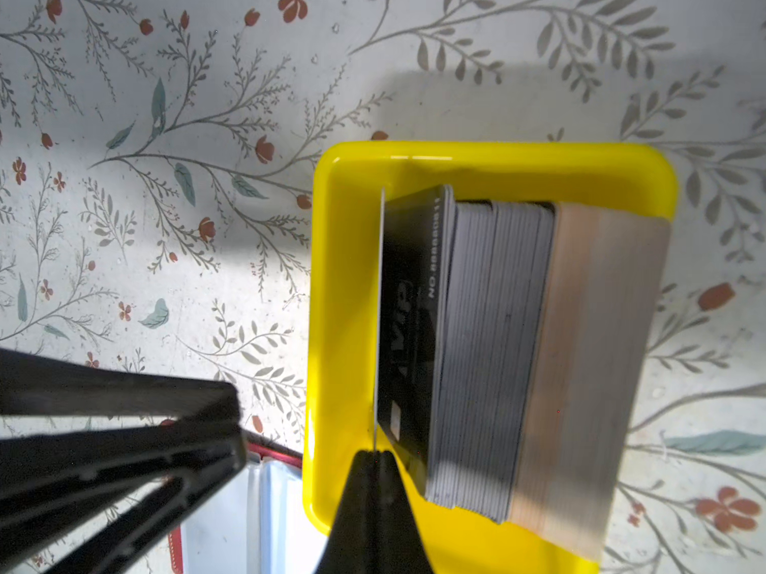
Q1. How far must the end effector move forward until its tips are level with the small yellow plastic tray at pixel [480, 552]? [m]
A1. 0.005 metres ahead.

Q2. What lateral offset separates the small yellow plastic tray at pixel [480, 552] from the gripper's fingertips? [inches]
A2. My estimate is 1.4 inches to the right.

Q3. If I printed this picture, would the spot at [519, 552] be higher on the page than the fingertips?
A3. No.

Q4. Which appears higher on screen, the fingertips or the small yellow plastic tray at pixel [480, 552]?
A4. The fingertips are higher in the photo.

